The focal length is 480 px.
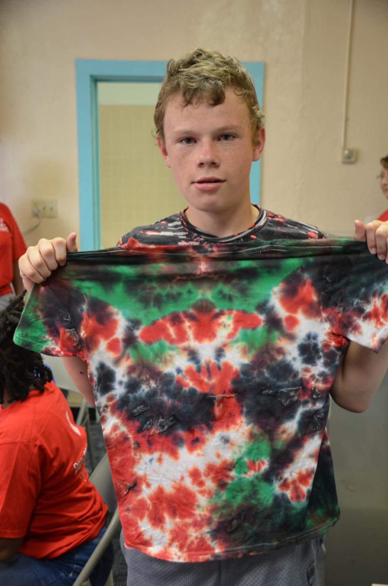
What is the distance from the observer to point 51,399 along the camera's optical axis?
1.42 meters

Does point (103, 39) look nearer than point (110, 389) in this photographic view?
No

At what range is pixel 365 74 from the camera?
3369 mm

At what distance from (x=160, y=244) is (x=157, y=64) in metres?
2.77

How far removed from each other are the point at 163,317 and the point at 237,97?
442 millimetres

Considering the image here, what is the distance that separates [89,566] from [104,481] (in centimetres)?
42

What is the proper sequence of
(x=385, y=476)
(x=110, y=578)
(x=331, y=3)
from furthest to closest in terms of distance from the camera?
1. (x=331, y=3)
2. (x=385, y=476)
3. (x=110, y=578)

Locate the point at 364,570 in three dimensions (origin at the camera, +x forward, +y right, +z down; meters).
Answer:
(1.72, 0.60, 0.98)

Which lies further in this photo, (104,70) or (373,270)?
(104,70)

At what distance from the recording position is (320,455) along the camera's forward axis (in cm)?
94

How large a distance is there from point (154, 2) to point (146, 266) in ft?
10.0

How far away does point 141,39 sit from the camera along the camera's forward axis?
3.33 metres

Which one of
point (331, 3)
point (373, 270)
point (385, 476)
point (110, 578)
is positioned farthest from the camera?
point (331, 3)

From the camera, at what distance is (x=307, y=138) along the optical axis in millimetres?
3449

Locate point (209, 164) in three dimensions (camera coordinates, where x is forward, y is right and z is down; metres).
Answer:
(0.89, 0.03, -0.24)

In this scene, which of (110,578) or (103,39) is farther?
(103,39)

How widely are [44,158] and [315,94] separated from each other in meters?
1.97

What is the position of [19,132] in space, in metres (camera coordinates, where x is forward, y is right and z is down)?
(3.45, -1.24, -1.14)

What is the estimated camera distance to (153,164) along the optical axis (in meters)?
3.87

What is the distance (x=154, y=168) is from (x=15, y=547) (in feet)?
10.1

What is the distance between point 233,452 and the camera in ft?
2.93

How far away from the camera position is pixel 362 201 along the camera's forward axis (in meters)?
3.54

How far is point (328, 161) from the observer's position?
3.48m
